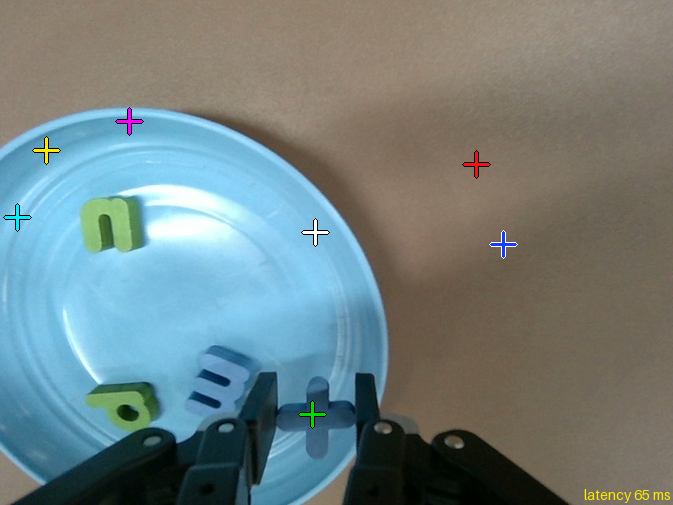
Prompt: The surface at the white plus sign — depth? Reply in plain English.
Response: It's 7.1 inches away.

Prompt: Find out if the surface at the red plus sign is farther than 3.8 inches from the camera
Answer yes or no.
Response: yes

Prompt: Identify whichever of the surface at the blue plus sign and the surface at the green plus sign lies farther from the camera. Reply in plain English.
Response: The more distant is the surface at the blue plus sign.

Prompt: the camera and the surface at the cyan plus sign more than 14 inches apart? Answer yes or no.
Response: no

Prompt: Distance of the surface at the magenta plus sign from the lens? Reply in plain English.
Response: 6.2 inches, roughly.

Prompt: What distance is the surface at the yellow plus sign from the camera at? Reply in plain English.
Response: 6.5 inches or so.

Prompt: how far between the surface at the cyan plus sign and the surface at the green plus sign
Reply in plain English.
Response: Straight line: 6.2 inches.

